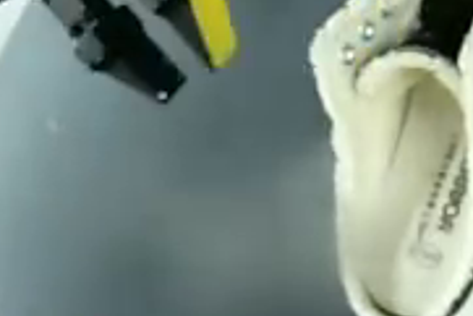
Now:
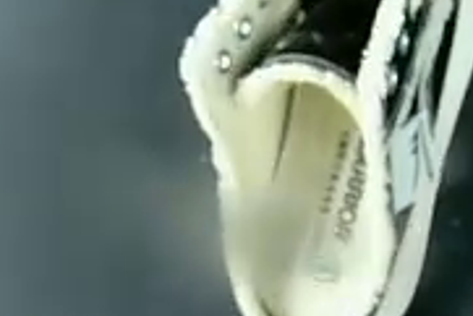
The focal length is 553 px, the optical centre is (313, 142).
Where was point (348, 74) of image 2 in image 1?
[453, 59]
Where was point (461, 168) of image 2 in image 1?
out of view
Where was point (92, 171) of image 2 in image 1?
[221, 176]
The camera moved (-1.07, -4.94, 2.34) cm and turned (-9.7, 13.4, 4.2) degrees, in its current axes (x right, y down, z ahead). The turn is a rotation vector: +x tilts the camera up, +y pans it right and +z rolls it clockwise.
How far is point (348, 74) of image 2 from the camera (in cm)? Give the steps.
In image 1: (453, 59)
Lens distortion: small
Without the rotation = (453, 59) rotated by (9.7, -13.4, -4.2) degrees = (314, -42)
Shift in y = -42 - 74 = -116 px
Pixels from centre = -42 - 142 = -184 px
Depth = (focal length · move down - pixels from centre · move ahead) / shift = (553 · (-4.94) - (-184) · 2.34) / (-116) = (-2731.82 - (-430.56)) / (-116) = -2301.26 / (-116) = 19.8 cm
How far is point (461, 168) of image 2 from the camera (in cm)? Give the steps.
In image 1: out of view, so can't triangulate
Estimated depth ≈ 26.7 cm
